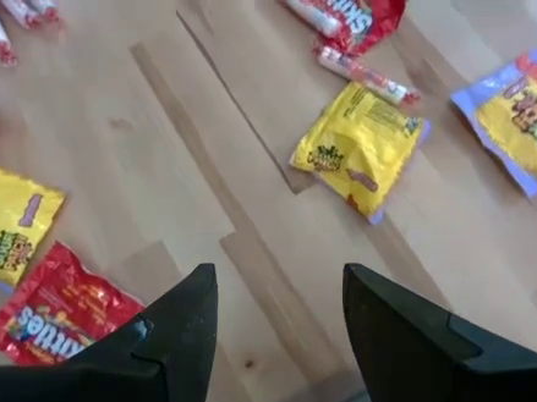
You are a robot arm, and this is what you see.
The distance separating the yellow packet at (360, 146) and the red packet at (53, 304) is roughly 209 millimetres.
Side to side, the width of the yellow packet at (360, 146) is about 63 millimetres.
